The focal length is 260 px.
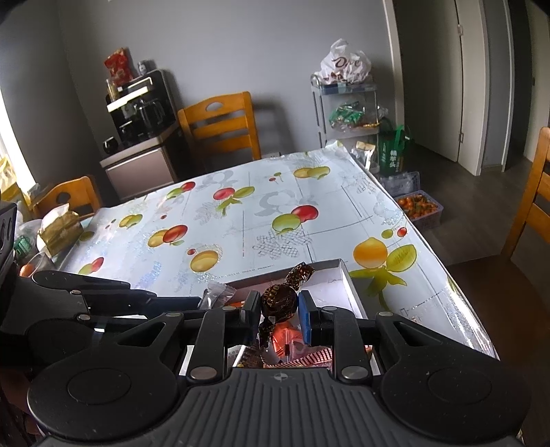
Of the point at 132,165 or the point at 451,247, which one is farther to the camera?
the point at 451,247

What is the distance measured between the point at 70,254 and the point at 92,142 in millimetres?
1233

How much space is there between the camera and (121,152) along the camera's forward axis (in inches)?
43.69

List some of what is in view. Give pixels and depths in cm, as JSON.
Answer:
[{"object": "brown twist-wrapped chocolate", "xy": [279, 303], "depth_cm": 14.3}, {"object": "red-checked wrapper", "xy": [316, 358], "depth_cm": 20.6}]

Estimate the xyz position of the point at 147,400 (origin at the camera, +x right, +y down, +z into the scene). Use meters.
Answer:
(-0.029, 0.036, 0.042)

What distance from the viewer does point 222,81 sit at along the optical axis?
1263mm

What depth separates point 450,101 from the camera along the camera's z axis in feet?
5.57

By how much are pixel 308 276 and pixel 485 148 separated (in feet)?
8.00

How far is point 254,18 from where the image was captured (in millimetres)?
1038

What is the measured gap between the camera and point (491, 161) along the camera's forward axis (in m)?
1.70

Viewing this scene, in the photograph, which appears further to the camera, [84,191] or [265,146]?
[265,146]

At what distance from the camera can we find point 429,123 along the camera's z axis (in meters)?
2.02

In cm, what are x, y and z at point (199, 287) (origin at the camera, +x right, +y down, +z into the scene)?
(-13.1, 8.3, 39.7)

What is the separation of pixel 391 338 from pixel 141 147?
1.37 m

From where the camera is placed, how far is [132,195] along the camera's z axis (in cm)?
125.0

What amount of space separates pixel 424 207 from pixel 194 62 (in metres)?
1.62

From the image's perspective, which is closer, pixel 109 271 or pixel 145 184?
pixel 109 271

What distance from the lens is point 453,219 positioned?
1414 millimetres
